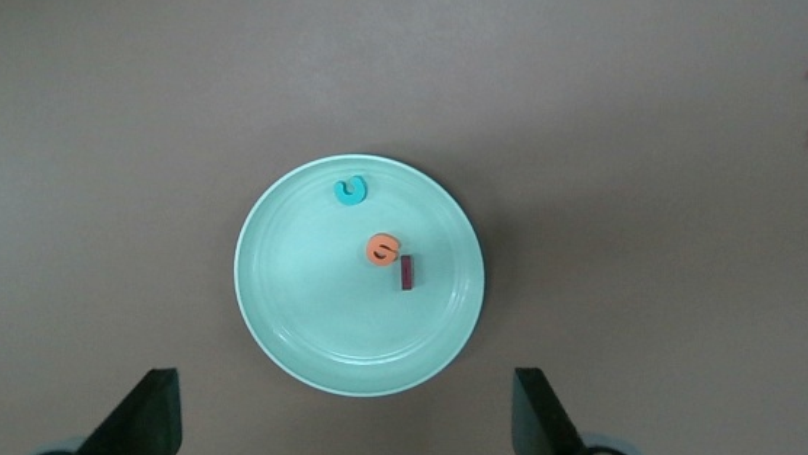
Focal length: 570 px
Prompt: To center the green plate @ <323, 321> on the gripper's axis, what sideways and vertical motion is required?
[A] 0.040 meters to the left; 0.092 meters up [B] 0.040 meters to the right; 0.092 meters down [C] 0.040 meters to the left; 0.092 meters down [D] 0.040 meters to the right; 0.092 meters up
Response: C

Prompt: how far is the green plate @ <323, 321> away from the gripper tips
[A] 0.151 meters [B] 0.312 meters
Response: B

